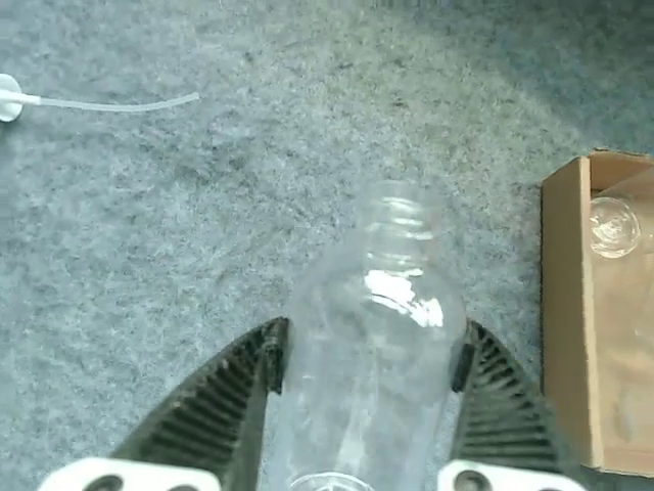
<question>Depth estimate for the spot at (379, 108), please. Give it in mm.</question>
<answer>About 280 mm</answer>
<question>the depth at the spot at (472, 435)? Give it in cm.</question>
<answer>About 8.8 cm</answer>
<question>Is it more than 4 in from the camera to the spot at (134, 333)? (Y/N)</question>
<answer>Y</answer>
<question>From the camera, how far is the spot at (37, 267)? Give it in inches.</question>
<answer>About 9.5 in</answer>
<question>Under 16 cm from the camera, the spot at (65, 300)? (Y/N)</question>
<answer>N</answer>
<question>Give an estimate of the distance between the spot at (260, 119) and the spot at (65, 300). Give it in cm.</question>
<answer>About 14.3 cm</answer>
